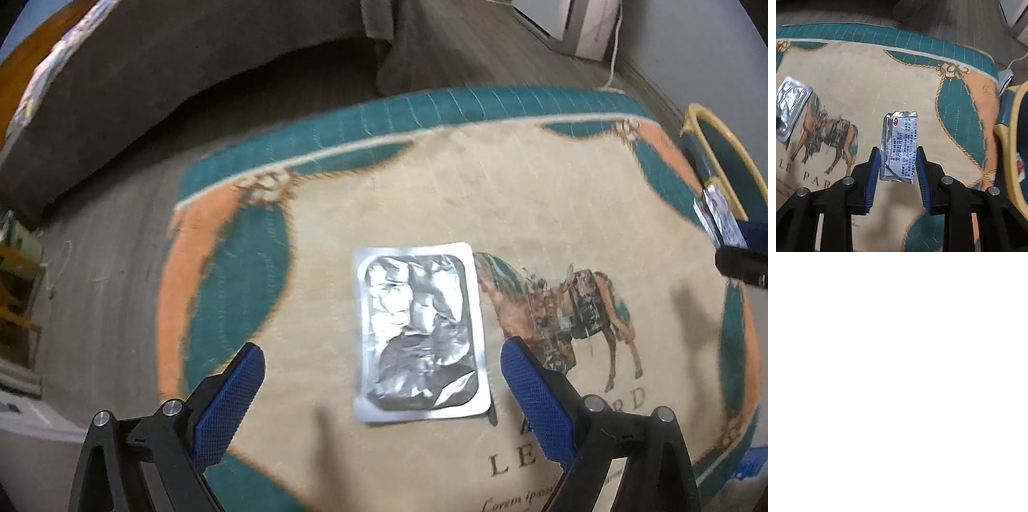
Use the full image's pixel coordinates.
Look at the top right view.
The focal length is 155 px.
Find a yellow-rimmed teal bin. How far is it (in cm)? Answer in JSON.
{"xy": [1011, 171], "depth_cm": 15.0}
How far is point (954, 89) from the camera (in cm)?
21.4
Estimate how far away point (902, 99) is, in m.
0.211
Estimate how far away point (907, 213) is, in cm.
16.1
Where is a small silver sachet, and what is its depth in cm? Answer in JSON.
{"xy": [901, 136], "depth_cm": 12.1}
